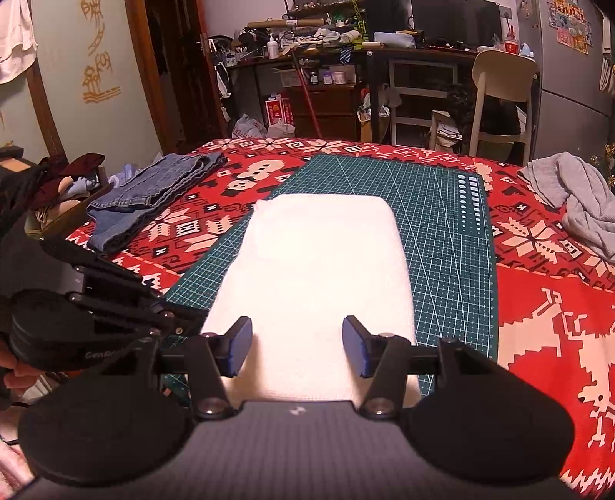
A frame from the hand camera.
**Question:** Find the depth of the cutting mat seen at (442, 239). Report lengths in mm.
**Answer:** 274 millimetres

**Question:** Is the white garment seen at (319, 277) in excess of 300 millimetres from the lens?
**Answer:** Nope

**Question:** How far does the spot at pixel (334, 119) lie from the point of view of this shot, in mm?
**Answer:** 1682 millimetres

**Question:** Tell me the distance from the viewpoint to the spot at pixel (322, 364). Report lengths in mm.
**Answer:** 140 millimetres

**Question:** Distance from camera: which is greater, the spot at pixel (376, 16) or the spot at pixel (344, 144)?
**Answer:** The spot at pixel (376, 16)

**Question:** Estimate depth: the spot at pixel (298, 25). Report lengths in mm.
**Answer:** 1532 millimetres

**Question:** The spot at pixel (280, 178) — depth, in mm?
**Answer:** 443 millimetres

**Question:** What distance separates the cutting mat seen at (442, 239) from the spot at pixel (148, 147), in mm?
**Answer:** 1826 millimetres

